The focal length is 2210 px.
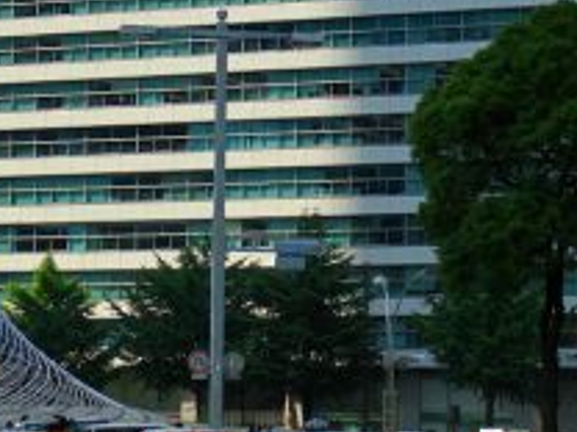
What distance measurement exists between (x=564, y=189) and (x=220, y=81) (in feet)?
34.1

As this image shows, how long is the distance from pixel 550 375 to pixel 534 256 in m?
2.40

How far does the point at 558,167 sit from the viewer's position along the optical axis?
43.3 meters

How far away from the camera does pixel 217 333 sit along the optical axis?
5156 centimetres

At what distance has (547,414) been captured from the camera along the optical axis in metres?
43.8

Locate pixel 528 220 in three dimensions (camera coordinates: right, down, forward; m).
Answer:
(4.56, 0.08, 42.87)

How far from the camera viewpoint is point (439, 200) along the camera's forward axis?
4441 centimetres

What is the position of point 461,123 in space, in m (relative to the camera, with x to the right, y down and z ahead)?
(3.35, -1.81, 43.55)

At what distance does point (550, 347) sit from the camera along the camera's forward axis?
1695 inches

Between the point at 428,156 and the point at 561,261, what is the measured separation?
3398 millimetres

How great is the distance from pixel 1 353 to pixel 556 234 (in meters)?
35.4

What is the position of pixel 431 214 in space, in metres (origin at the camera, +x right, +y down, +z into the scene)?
(2.84, -0.03, 44.71)

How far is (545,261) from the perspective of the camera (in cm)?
4372

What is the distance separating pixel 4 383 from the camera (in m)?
73.3

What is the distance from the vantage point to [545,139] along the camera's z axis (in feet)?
140

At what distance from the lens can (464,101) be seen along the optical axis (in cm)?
4346

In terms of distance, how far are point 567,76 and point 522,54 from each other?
0.94m
